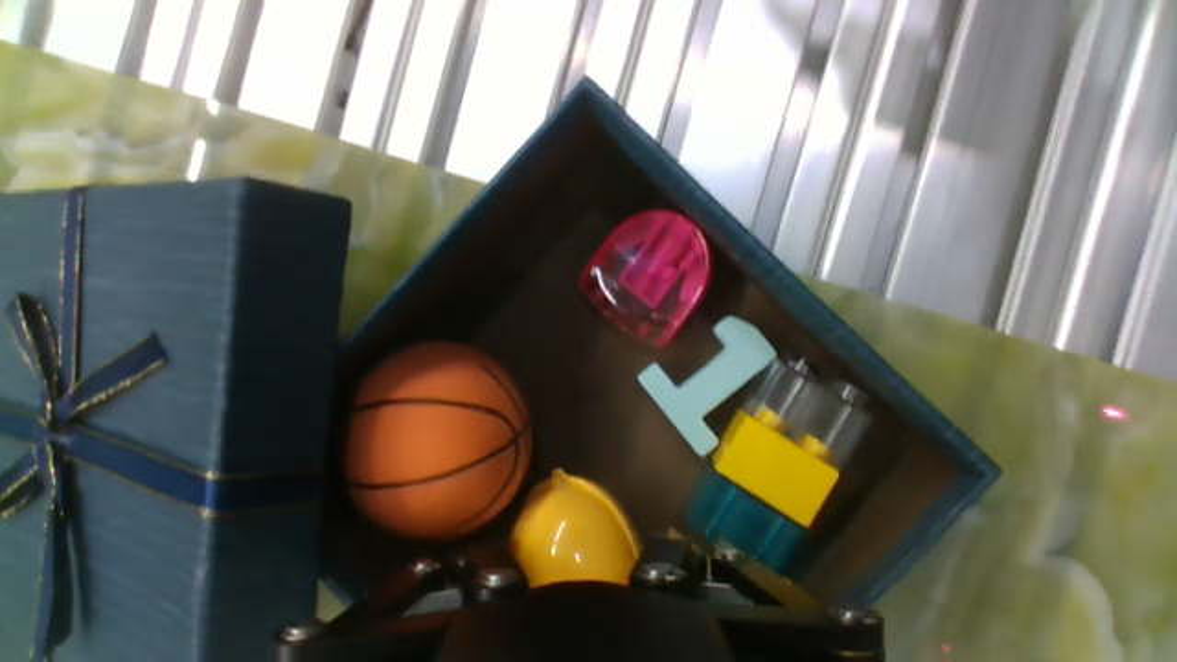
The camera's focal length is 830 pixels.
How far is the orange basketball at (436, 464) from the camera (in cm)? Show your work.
True span: about 5.8 cm
Opposite edges: (426, 539), (454, 345)
Span in the image = sqrt((454 - 426)^2 + (539 - 345)^2) = 196 px
Distance = focal length * true span / span in the image = 830 * 5.8 / 196 = 24.6 cm
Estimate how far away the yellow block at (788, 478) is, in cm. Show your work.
True span: about 3.5 cm
Opposite edges: (723, 438), (825, 501)
Span in the image = sqrt((825 - 723)^2 + (501 - 438)^2) = 120 px
Distance = focal length * true span / span in the image = 830 * 3.5 / 120 = 24.2 cm
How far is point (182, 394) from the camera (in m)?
0.208
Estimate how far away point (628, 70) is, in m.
0.291
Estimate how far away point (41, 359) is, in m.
0.242
